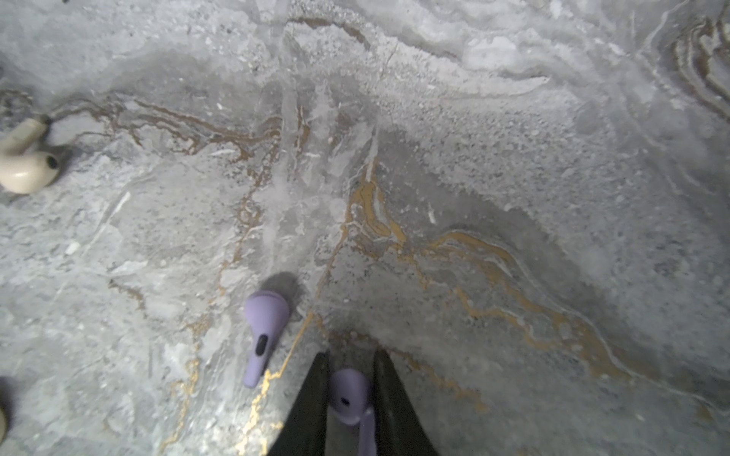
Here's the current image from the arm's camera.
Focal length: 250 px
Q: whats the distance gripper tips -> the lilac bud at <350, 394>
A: 0.010 m
